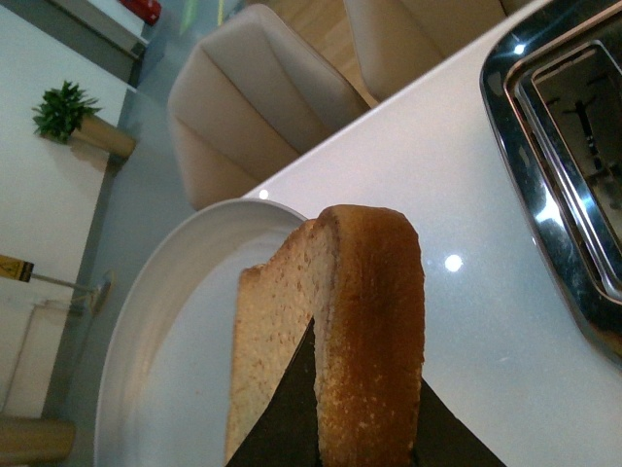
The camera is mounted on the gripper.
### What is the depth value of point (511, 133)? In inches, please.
9.4 in.

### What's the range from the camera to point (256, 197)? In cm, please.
75.6 cm.

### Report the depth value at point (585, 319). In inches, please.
7.1 in.

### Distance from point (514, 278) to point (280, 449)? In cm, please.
39.1 cm.

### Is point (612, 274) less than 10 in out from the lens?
Yes.

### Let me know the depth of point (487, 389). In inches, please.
14.5 in.

